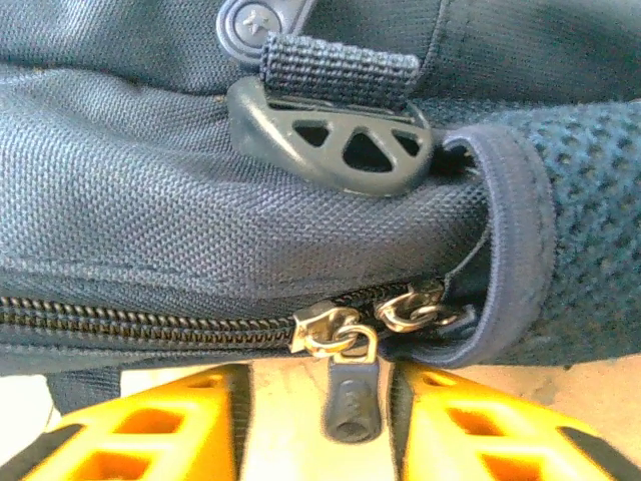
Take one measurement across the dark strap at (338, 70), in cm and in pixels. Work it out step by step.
Real span: about 1.1 cm
Edges: (334, 101), (343, 45)
Apparent span = sqrt((343 - 334)^2 + (101 - 45)^2) = 57 px
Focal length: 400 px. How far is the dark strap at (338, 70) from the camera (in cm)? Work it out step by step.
Distance = focal length * real span / apparent span = 400 * 1.1 / 57 = 7.7 cm
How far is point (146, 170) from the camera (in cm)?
6.7
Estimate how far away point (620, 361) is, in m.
0.198
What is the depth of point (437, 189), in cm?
7.3
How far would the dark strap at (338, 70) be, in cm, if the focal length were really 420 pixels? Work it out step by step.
Distance = focal length * real span / apparent span = 420 * 1.1 / 57 = 8.1 cm
